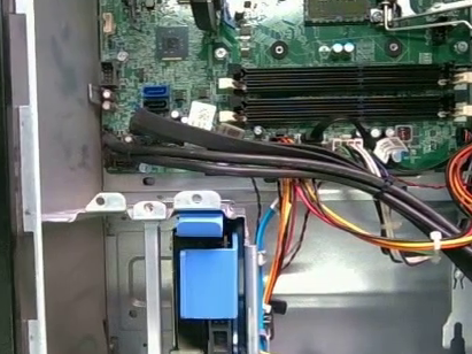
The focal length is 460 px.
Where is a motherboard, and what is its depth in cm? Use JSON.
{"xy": [241, 32], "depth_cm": 30.0}
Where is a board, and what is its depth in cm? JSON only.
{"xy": [154, 44], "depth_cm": 30.5}
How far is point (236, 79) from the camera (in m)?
0.29
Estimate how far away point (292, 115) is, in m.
0.30
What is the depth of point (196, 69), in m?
0.30
